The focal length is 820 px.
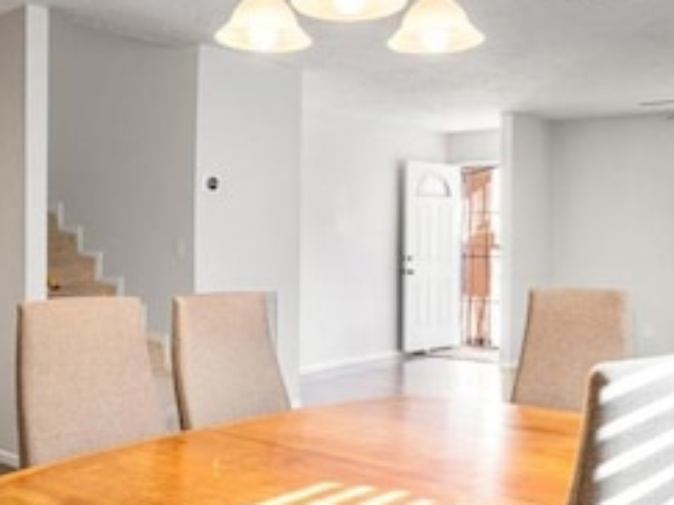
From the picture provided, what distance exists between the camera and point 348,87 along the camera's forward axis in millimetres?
6393

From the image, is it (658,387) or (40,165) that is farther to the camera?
(40,165)

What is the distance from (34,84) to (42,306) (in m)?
2.35

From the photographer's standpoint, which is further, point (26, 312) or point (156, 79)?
point (156, 79)

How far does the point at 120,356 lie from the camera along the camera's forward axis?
2374 mm

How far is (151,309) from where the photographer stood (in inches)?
208

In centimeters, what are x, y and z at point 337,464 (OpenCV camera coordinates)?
(0, 47, 184)

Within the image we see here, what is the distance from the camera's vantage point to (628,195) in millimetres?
7827

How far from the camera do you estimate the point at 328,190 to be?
25.3 feet

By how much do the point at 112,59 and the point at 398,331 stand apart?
13.8ft

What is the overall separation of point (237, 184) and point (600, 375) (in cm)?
455

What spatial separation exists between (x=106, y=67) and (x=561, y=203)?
15.4 ft

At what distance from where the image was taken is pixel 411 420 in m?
2.34

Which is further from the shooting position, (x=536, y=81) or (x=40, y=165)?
(x=536, y=81)

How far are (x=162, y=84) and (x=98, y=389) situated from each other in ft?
11.2

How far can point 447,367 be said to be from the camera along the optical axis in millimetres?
7698

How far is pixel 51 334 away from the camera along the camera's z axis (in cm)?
221

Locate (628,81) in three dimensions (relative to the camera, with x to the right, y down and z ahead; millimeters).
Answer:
(2171, -1273, 6114)

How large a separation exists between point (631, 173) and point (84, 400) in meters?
6.65

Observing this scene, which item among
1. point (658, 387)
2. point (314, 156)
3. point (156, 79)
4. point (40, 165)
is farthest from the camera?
point (314, 156)

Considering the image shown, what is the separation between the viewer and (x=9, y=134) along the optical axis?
4.25m

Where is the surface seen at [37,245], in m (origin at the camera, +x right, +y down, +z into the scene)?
(-1.51, -0.04, 4.18)

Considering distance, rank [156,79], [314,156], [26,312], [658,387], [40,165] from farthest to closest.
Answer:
[314,156] → [156,79] → [40,165] → [26,312] → [658,387]
